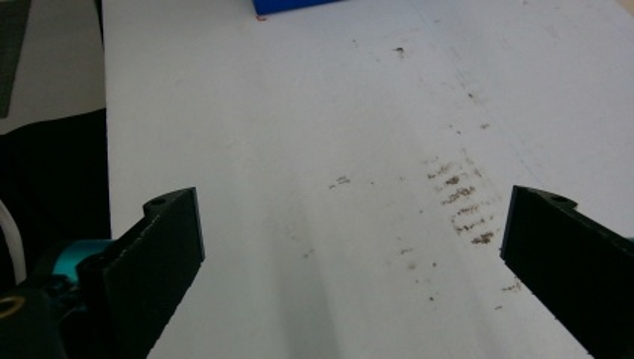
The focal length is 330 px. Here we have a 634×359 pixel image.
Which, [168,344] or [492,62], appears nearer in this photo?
[168,344]

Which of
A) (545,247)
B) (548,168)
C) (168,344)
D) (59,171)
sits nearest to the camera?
(545,247)

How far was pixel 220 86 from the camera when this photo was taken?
276mm

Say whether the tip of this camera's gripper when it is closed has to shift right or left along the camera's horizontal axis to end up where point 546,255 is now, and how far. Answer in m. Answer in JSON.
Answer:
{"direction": "right", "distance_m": 0.048}

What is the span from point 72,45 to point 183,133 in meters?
1.469

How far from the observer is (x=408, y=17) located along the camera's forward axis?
317mm

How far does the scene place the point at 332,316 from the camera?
0.646 ft

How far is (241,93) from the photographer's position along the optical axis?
0.896ft

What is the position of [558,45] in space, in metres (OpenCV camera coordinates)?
(0.227, -0.125, 0.303)

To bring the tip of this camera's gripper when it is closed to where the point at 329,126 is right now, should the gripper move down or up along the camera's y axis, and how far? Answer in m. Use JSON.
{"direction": "up", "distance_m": 0.048}

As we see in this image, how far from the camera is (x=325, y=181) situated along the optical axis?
0.237 meters

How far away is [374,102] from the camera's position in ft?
0.886

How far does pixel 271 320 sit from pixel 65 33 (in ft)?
5.510

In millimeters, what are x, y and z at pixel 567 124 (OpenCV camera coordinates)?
(204, -44, 262)

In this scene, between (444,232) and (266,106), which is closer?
(444,232)

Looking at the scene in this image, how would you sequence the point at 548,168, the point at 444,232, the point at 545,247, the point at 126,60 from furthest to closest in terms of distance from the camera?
the point at 126,60 → the point at 548,168 → the point at 444,232 → the point at 545,247

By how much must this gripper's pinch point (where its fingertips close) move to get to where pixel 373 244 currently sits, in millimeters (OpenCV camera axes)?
(29, 37, 105)

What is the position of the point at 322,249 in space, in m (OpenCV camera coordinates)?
(0.004, 0.046, 0.215)

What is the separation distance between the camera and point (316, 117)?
26.2 cm

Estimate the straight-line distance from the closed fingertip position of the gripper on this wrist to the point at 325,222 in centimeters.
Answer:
11.4

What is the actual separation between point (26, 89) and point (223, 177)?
144.0 centimetres

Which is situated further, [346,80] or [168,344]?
[346,80]

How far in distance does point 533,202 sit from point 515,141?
0.655ft

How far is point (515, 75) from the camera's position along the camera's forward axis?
0.935ft

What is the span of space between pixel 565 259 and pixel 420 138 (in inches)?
7.43

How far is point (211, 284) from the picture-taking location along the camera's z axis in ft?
0.671

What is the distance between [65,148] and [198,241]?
0.366m
